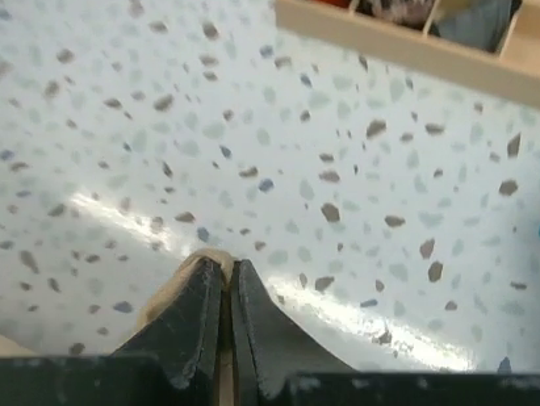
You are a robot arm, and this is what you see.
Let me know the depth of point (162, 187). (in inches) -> ~21.1 inches
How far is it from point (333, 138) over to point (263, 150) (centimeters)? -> ~7.3 centimeters
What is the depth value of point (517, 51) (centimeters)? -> ~55.8 centimeters
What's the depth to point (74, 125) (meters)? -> ~0.562 meters
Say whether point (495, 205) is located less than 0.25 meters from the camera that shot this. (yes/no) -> no
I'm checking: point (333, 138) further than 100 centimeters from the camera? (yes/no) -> no
